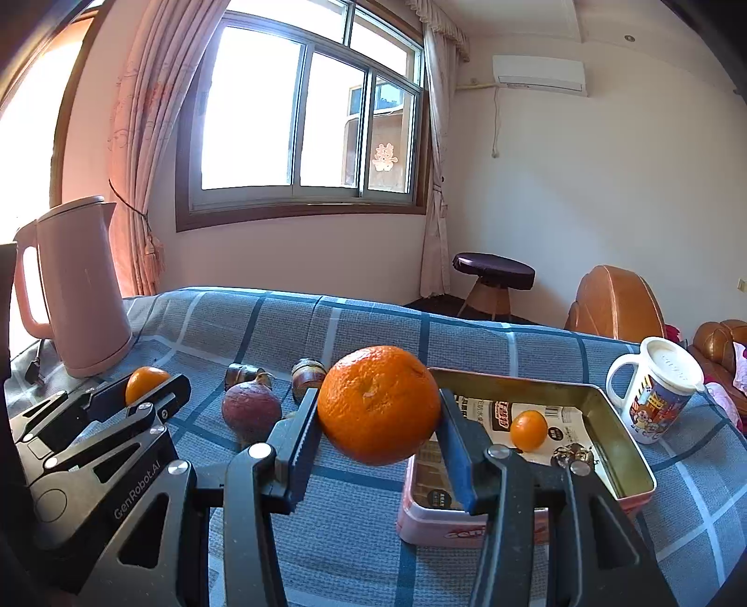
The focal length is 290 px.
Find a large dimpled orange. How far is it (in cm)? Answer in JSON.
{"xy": [377, 403], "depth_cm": 9.2}
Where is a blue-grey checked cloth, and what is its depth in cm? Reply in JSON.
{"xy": [341, 553], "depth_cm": 13.5}
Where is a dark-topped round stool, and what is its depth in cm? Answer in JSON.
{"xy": [499, 275], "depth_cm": 175.0}
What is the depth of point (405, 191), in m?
2.061
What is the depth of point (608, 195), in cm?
149.2
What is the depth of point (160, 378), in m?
0.135
